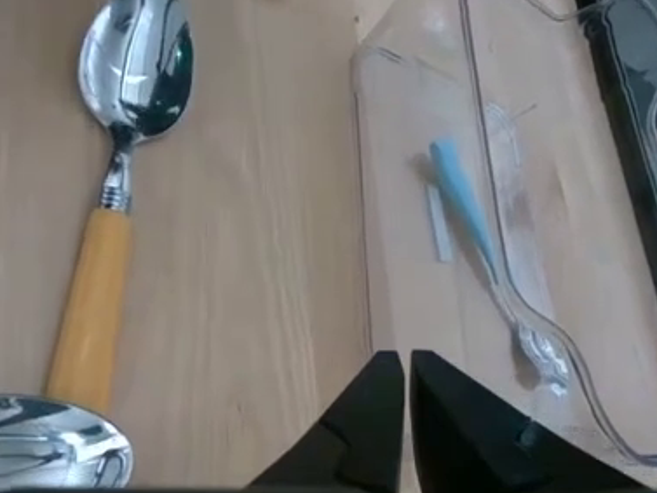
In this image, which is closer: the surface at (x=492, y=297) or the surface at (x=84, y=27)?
The surface at (x=84, y=27)
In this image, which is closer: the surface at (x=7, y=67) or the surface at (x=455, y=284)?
The surface at (x=7, y=67)
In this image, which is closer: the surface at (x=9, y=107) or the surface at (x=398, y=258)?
The surface at (x=9, y=107)
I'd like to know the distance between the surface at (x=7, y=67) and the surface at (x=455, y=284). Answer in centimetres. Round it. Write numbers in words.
Twenty-two centimetres
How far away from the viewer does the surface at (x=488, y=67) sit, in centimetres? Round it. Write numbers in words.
Forty-one centimetres
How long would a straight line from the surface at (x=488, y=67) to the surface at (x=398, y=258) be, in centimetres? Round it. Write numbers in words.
Twenty centimetres
